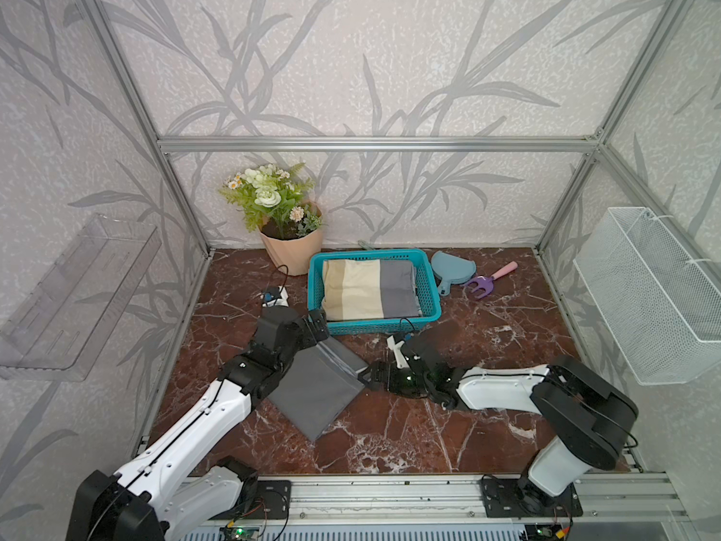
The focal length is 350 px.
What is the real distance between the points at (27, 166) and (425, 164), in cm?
89.3
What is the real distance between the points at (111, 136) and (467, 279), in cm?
103.2
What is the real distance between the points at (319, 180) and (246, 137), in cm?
23.5
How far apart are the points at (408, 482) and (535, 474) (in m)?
0.275
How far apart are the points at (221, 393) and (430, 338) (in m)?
0.628
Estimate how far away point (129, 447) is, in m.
0.866
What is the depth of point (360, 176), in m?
1.074
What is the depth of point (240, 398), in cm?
52.9
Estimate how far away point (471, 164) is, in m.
1.046
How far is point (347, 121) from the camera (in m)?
0.940
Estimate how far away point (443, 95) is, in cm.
89.3
